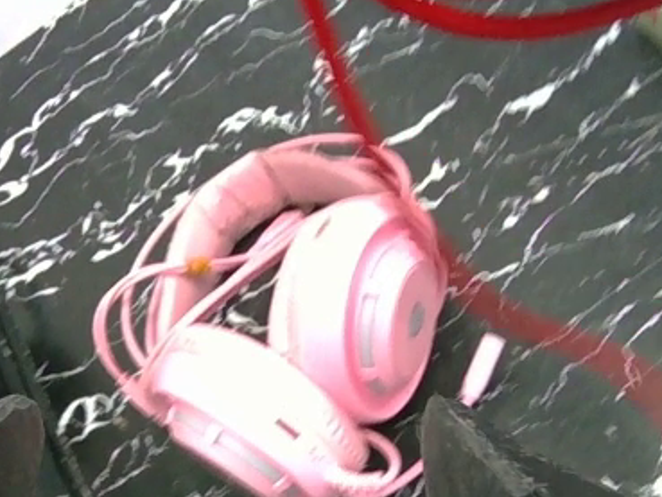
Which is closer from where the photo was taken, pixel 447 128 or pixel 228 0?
pixel 447 128

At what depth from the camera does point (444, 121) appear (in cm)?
49.0

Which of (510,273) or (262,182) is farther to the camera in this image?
(262,182)

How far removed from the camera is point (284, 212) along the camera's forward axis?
1.575 ft

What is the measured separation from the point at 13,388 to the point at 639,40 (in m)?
0.435

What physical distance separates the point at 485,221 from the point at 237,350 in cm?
18.1

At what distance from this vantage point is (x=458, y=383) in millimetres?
396

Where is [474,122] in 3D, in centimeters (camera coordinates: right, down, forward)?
(8.4, -7.4, 48.2)

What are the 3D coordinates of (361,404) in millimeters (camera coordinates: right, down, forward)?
(13, 68, 337)

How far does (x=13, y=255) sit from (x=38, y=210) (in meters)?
0.039

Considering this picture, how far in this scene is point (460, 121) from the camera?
0.486 meters

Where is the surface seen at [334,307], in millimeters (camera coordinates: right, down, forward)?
(1, 25, 321)

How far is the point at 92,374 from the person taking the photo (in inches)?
18.39

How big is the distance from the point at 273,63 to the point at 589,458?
1.132 ft

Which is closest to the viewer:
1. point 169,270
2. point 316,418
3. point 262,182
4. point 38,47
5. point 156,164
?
point 316,418

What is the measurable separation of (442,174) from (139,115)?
0.243m

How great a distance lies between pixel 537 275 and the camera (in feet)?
1.365

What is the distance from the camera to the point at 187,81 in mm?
582

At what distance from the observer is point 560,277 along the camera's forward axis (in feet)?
1.349

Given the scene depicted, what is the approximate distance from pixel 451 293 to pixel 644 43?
189 millimetres

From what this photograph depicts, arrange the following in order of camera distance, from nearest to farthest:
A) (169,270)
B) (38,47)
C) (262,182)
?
1. (169,270)
2. (262,182)
3. (38,47)

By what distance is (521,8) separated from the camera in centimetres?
51.8
